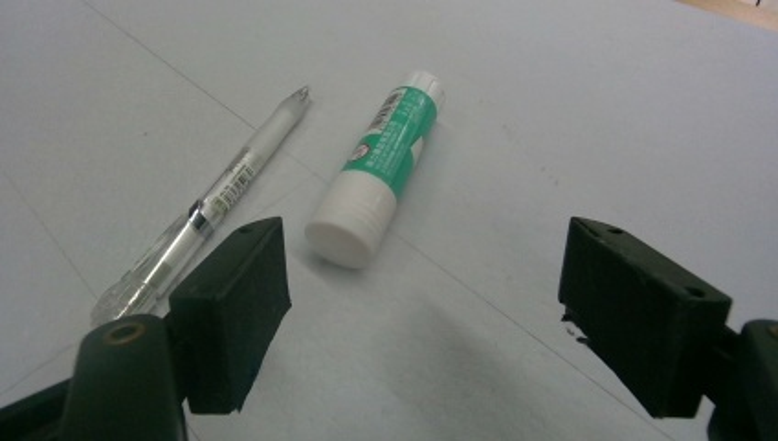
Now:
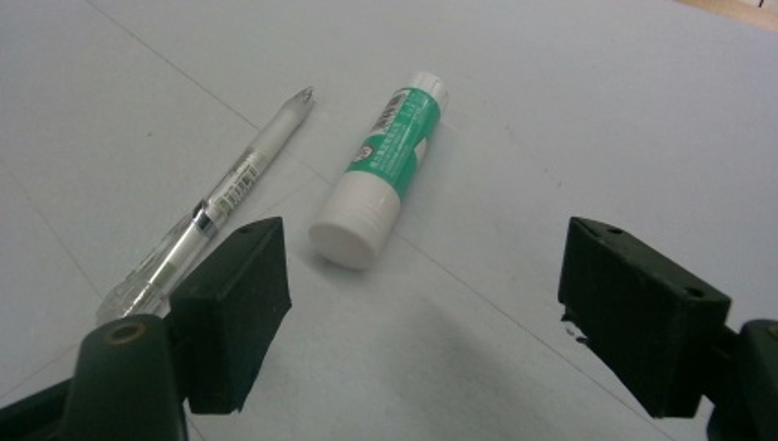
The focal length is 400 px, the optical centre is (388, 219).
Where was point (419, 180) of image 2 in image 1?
[416, 179]
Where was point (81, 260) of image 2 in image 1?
[76, 260]
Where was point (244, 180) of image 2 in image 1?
[241, 180]
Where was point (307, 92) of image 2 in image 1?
[303, 92]
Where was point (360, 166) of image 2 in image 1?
[356, 165]
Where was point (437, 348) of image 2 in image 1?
[434, 347]
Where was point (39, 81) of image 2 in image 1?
[35, 81]
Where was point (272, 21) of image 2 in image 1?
[269, 20]
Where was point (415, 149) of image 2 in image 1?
[411, 148]
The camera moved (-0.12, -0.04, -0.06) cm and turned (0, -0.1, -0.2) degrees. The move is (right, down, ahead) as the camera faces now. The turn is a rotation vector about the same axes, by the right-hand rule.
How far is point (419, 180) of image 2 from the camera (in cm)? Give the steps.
In image 1: (416, 179)
Lens distortion: small
With the camera's turn undone = (416, 179) rotated by (0, 0.1, 0.2) degrees = (417, 179)
Shift in x = 417 − 419 = -2 px, too small to triangulate
Depth ≈ 17.8 cm
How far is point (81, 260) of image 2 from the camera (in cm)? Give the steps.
In image 1: (76, 260)
Lens distortion: small
With the camera's turn undone = (76, 260) rotated by (0, 0.1, 0.2) degrees = (77, 259)
Shift in x = 77 − 81 = -4 px, too small to triangulate
Depth ≈ 14.9 cm
